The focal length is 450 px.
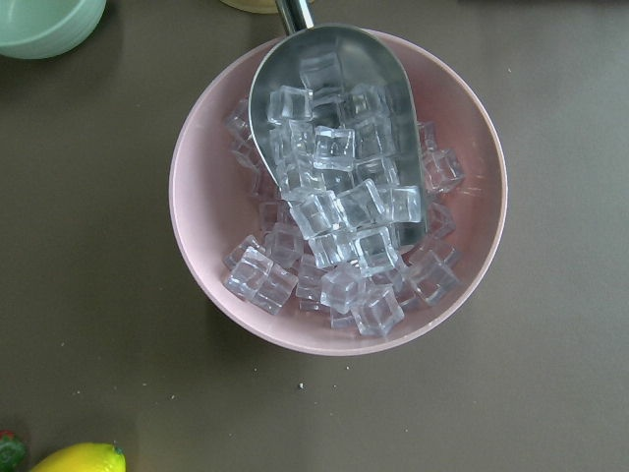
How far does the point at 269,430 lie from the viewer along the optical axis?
34.1 cm

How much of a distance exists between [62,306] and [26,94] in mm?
188

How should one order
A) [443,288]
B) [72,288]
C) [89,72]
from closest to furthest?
[443,288], [72,288], [89,72]

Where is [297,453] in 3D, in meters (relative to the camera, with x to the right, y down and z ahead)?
(-0.014, 0.163, 0.338)

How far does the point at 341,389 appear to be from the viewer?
1.128 feet

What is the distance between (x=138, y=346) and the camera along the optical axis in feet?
1.16

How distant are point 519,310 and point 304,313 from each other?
0.17m

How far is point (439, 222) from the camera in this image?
316 mm

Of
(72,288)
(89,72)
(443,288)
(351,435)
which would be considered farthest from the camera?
(89,72)

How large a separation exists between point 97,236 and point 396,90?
262 mm

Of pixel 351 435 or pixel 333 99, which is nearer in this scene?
pixel 333 99

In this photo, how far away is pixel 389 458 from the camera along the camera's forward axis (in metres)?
0.34

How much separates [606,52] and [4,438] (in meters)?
0.56

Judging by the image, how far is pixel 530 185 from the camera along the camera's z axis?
36.3cm

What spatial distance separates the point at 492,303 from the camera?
350 millimetres

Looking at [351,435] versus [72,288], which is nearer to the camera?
[351,435]

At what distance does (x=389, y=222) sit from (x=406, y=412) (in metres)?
0.16

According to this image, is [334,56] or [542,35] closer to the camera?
[334,56]

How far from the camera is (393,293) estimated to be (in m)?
0.28

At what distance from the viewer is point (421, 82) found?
0.30m

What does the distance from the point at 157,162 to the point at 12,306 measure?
16.3 cm

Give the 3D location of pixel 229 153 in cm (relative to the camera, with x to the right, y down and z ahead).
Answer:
(-6.2, -5.8, 32.5)

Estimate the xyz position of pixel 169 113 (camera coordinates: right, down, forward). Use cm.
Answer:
(-12.4, -10.3, 38.5)
